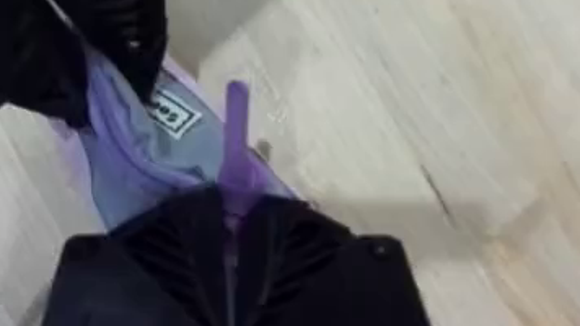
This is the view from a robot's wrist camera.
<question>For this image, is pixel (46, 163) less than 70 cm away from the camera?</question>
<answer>Yes</answer>
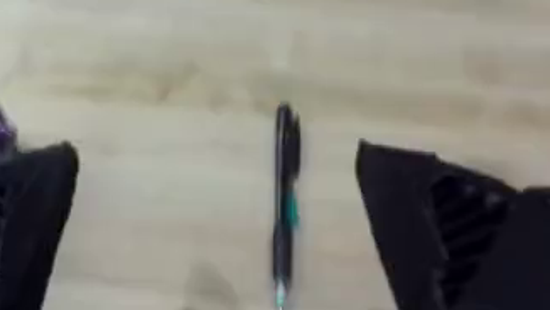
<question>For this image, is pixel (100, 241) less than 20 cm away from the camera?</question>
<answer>No</answer>
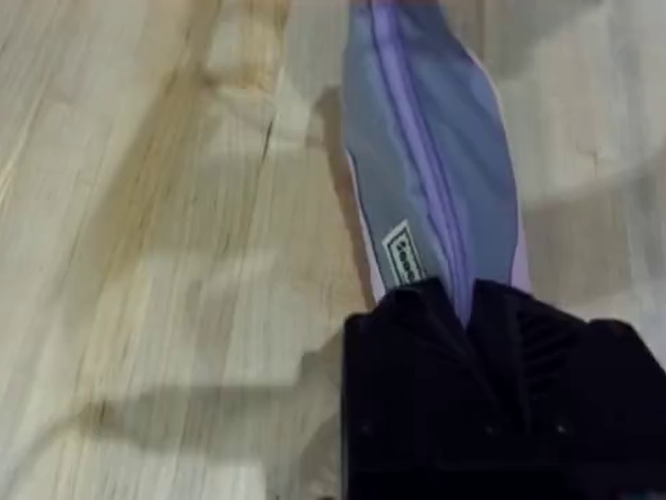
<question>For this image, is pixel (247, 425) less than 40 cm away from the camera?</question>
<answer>Yes</answer>
